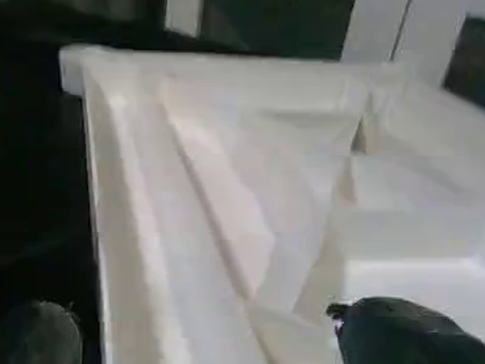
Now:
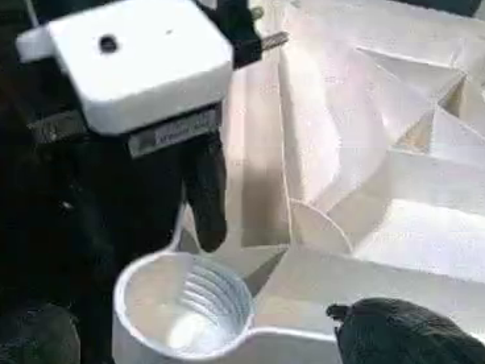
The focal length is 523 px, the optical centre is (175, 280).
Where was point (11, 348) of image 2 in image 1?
on the gripper
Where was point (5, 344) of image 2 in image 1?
on the gripper
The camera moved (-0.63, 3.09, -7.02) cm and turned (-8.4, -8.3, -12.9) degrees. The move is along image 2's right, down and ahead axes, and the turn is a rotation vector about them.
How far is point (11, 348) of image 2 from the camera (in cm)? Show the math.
In image 1: it moves with the camera, so can't triangulate
Depth ≈ 7.5 cm
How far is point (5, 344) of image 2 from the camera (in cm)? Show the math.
In image 1: it moves with the camera, so can't triangulate
Depth ≈ 7.7 cm
